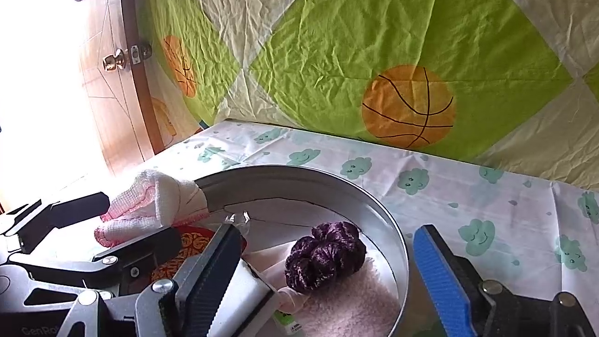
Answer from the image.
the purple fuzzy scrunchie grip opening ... 5.5 cm
